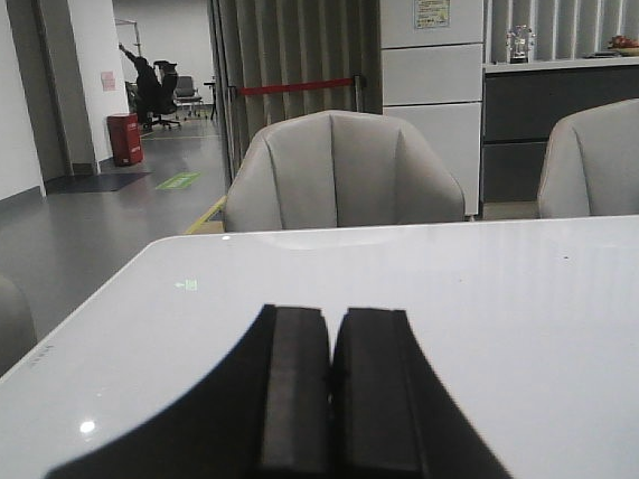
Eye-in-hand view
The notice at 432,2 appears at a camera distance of 3.045 metres.
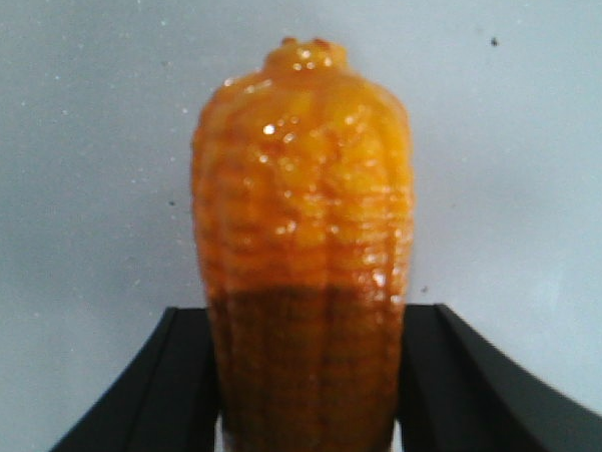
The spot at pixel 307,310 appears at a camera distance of 0.085 metres.
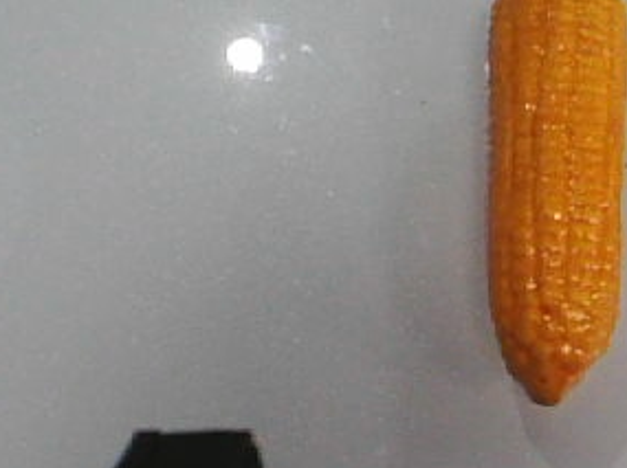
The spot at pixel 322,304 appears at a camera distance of 0.335 metres.
